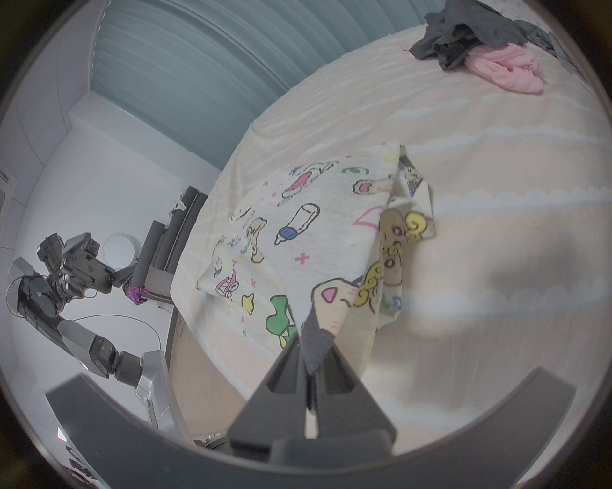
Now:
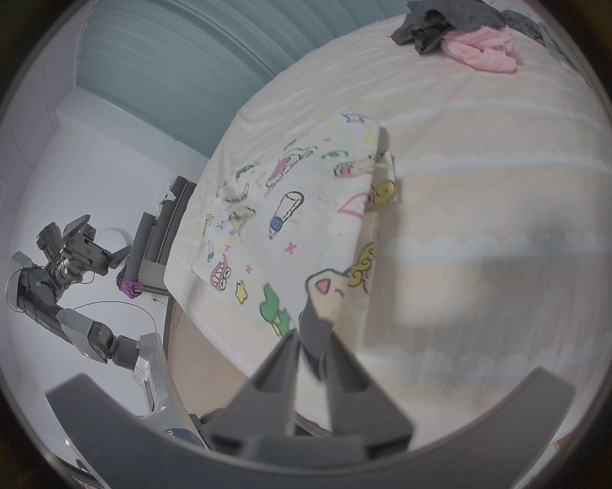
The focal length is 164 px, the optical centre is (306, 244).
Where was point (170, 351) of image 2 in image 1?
[172, 360]
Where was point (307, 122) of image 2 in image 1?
[328, 140]
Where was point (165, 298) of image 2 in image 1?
[171, 307]
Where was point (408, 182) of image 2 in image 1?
[451, 222]
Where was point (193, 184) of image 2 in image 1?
[204, 196]
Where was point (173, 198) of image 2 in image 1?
[183, 207]
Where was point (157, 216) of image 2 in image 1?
[166, 224]
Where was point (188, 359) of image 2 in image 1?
[191, 370]
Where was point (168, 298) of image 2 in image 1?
[173, 309]
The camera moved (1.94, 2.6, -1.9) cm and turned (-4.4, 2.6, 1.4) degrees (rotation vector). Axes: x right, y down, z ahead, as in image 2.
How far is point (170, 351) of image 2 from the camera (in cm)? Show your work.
In image 1: (172, 360)
Lens distortion: too large to triangulate
Depth by eye: about 162.7 cm
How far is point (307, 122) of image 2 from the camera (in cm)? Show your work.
In image 1: (328, 140)
Lens distortion: too large to triangulate
Depth by eye: about 26.1 cm
